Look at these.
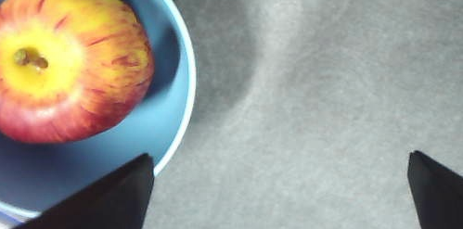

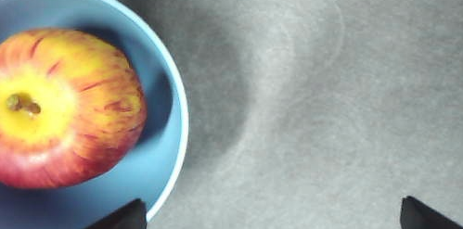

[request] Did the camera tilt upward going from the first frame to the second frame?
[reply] yes
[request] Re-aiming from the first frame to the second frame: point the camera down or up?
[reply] up
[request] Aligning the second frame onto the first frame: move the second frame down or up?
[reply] up
